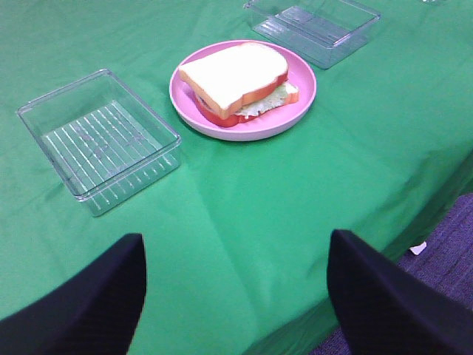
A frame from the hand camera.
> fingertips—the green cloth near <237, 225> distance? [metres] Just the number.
0.289
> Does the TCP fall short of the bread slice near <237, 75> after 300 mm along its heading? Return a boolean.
true
